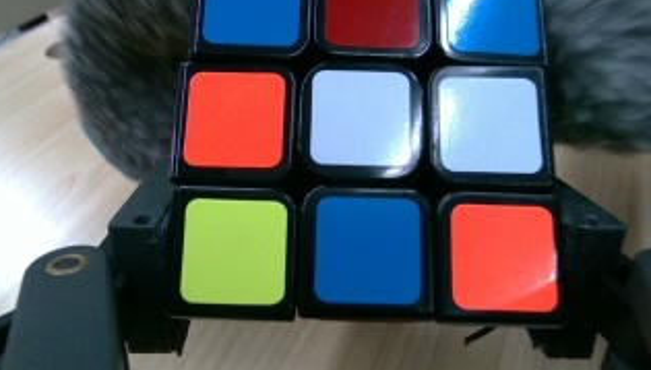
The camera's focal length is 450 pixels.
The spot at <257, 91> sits 8 centimeters from the camera.
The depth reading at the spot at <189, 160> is 8 centimeters.
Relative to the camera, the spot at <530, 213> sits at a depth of 8 centimeters.
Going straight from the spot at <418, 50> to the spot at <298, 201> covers 3 centimeters.
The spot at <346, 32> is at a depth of 8 centimeters.
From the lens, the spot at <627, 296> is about 7 centimeters away.
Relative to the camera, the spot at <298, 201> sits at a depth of 8 centimeters.
